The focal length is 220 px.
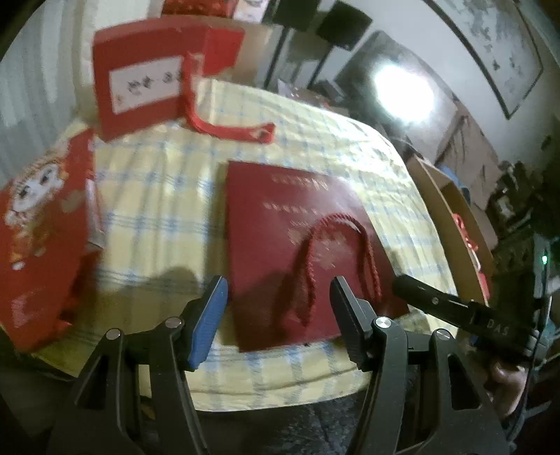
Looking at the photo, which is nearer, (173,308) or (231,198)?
(173,308)

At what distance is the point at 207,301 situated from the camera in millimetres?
90

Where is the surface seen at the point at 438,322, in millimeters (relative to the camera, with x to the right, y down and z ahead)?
(206, 125, 201)

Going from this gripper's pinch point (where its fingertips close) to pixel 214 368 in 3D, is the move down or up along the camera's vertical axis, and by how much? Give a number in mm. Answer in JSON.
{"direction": "down", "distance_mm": 61}

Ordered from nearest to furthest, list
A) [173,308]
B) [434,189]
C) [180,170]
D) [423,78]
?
[173,308] < [180,170] < [434,189] < [423,78]

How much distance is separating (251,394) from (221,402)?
0.072 ft

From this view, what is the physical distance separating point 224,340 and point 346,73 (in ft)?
4.215

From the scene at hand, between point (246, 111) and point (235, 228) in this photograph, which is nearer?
point (235, 228)

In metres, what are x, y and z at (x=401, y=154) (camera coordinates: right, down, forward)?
(0.371, -0.214, 0.549)

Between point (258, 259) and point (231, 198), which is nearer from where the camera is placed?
point (258, 259)

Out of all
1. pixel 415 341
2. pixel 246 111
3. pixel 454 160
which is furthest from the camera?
pixel 454 160

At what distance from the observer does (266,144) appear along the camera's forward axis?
9.89 inches

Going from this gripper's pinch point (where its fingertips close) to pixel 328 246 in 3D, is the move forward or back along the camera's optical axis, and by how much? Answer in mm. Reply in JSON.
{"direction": "forward", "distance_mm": 45}

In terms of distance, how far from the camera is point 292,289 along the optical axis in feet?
0.479

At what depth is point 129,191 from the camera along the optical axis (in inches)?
6.18

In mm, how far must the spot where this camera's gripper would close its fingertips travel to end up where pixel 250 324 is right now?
34

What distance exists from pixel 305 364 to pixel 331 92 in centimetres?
108.8

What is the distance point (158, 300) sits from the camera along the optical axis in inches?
4.95

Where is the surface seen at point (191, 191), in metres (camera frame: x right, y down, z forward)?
(-0.078, -0.030, 0.180)

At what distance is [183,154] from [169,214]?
7.4 centimetres

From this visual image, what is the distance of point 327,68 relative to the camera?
36.51 inches

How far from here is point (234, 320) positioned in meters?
0.125

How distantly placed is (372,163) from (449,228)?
19.3cm

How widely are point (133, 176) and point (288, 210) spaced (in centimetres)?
14.9

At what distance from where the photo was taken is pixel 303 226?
17.9 cm

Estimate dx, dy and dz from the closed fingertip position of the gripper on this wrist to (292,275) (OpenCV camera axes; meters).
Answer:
(0.010, 0.001, 0.021)

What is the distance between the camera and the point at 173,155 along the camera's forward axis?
19.4 centimetres
